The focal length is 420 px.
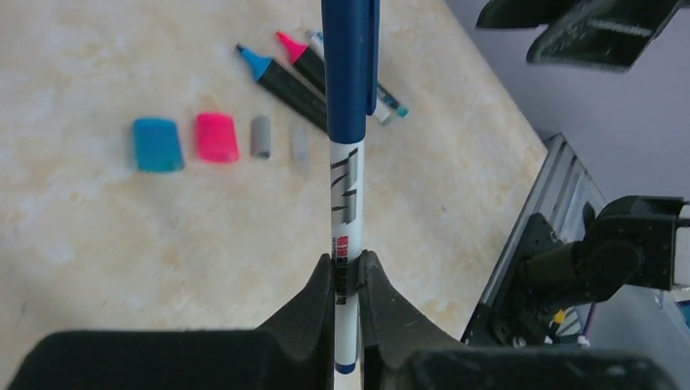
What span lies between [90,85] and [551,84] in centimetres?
60.9

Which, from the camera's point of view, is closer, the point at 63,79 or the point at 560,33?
the point at 560,33

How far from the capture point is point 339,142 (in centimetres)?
11.8

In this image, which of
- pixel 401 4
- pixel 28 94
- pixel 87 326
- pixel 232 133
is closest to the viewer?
pixel 87 326

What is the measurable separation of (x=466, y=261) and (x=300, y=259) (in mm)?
189

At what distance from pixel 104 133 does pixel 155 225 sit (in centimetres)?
6.2

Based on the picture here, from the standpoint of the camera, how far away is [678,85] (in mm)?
553

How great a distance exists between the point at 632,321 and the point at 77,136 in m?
0.68

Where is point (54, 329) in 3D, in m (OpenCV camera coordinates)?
(-0.140, 0.065, 0.201)

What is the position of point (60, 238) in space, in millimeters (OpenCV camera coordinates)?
(-147, 22, 216)

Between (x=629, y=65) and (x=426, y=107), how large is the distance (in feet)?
0.74

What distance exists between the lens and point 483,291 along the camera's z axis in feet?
1.34

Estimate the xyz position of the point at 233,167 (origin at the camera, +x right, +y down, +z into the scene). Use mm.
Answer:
(-77, -19, 294)

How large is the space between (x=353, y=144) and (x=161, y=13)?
10.13 inches

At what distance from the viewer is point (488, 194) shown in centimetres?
47.6

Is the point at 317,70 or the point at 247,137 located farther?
the point at 317,70

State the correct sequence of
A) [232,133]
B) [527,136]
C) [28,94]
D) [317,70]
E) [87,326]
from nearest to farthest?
[87,326], [28,94], [232,133], [317,70], [527,136]

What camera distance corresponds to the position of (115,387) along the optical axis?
1.26 inches

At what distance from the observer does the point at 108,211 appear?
235 millimetres

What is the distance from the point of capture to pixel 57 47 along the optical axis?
25.2cm

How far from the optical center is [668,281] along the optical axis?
33.4 cm

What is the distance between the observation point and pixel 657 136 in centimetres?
59.5

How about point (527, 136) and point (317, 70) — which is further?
point (527, 136)
